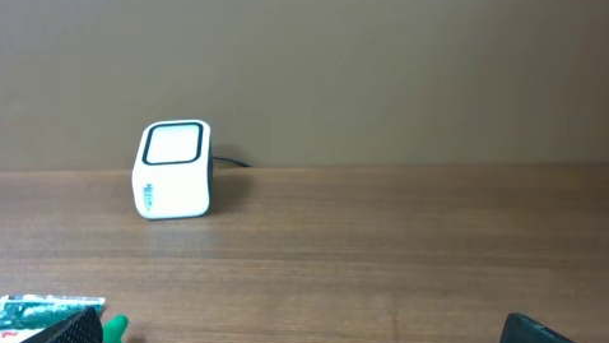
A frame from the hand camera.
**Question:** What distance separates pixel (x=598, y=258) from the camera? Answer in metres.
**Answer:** 0.414 m

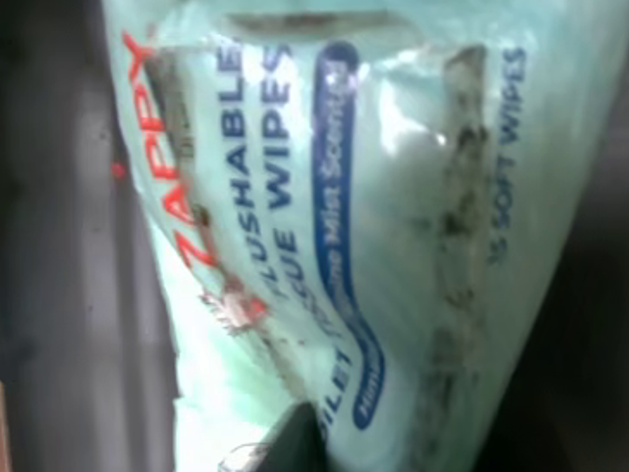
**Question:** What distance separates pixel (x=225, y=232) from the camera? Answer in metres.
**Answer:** 0.073 m

